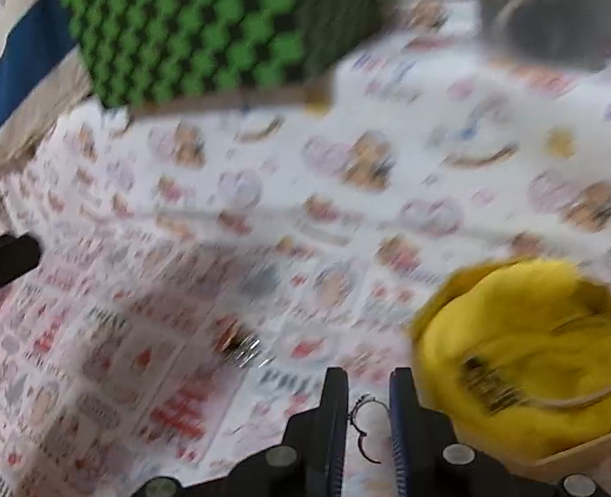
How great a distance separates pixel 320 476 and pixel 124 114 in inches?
11.68

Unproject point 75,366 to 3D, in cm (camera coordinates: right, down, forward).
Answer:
(-17.9, 8.4, 25.6)

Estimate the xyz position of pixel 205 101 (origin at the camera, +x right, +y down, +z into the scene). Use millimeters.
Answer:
(-67, -95, 240)

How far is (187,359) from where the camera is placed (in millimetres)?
245

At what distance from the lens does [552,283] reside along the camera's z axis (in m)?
0.185

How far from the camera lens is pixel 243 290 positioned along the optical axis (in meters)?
0.285

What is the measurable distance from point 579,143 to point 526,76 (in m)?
0.043

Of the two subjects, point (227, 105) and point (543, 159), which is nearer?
point (543, 159)

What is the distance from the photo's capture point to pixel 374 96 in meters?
0.195

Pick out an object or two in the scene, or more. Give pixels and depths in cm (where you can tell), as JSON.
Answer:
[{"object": "tan box", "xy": [578, 454], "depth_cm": 11.4}, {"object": "thin bangle", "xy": [596, 391]}, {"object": "small thin ring", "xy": [363, 422]}]

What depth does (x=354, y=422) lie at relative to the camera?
0.189 meters

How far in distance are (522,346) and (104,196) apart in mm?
380

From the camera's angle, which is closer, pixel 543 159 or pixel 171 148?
pixel 543 159

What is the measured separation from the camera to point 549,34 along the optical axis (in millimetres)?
149

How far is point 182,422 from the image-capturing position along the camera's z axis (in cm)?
21.0

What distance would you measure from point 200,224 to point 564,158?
278 mm

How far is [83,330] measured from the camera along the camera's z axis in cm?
28.3

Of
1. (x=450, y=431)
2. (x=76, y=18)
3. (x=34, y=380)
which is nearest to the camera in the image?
(x=450, y=431)
